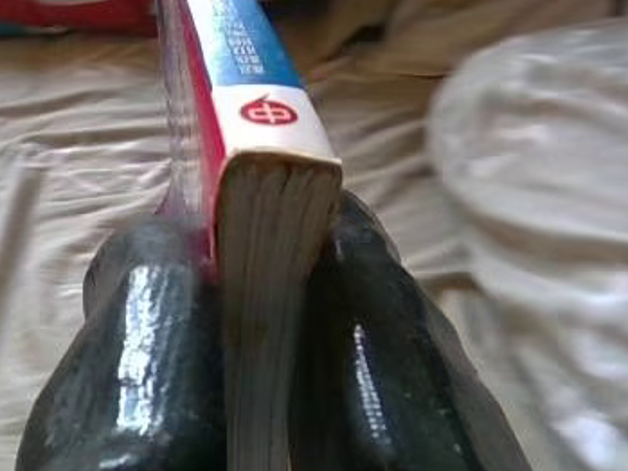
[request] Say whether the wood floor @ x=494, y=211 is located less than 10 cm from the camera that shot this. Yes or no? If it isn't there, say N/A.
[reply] N/A
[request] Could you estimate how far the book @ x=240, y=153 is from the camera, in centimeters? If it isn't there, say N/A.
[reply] approximately 6.6 cm
